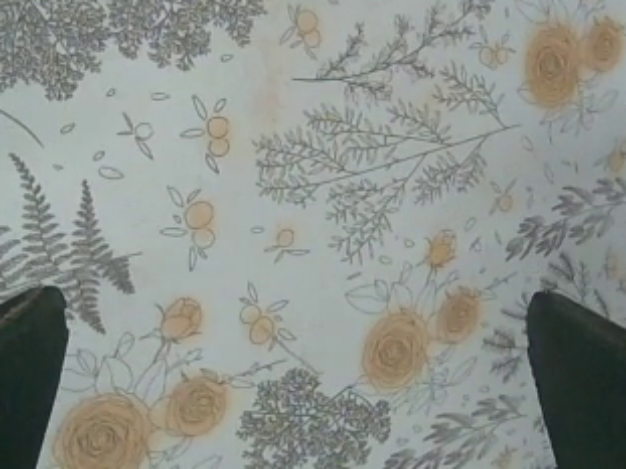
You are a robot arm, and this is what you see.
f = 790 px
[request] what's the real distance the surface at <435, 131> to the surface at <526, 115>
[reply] Around 62 mm.
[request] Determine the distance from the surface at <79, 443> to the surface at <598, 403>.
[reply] Around 245 mm.
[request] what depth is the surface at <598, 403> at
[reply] Around 117 mm.
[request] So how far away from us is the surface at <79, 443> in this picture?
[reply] Around 313 mm.
